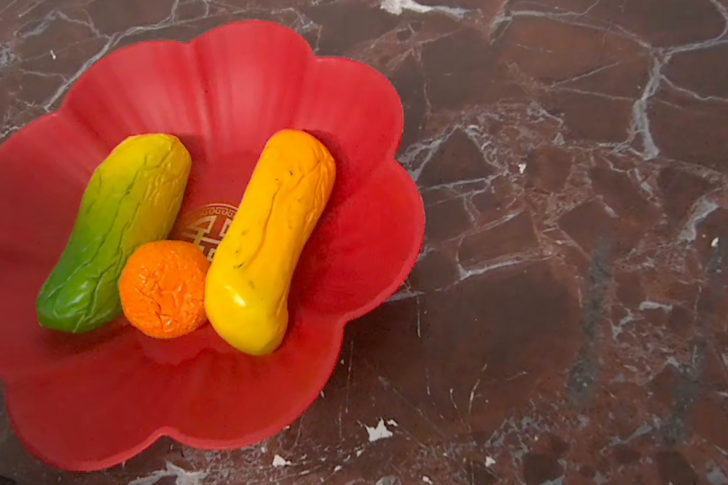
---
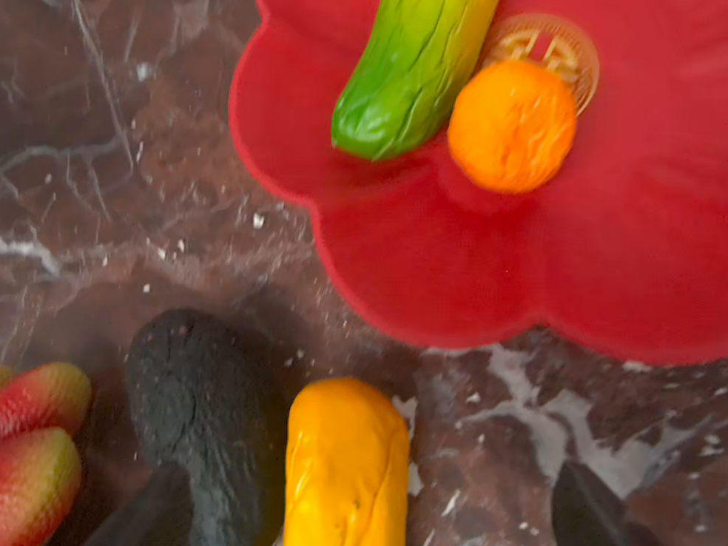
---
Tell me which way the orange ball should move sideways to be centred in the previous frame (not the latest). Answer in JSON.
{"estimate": "right"}
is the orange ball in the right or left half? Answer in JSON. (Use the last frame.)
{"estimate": "right"}
